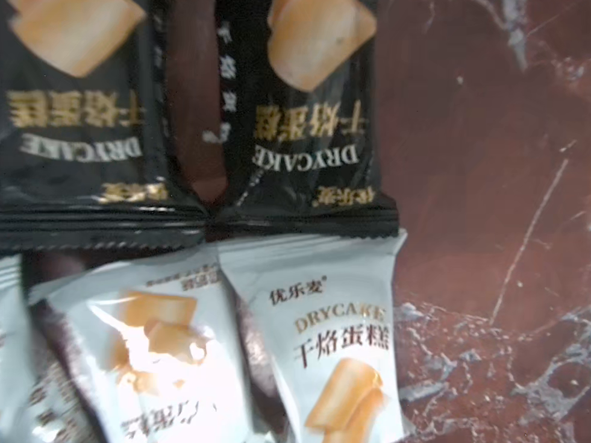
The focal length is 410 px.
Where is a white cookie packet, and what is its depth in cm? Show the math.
Location: (140, 319)
Edge pixels: (90, 404), (243, 358)
Size in pixels = √((243 - 90)² + (404 - 358)²) = 160 px
True size ≈ 4.5 cm
Distance from the camera = focal length × true size / size in pixels = 410 × 4.5 / 160 = 11.5 cm
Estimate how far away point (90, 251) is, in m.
0.12
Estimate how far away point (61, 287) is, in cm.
10.6
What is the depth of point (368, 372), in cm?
12.6
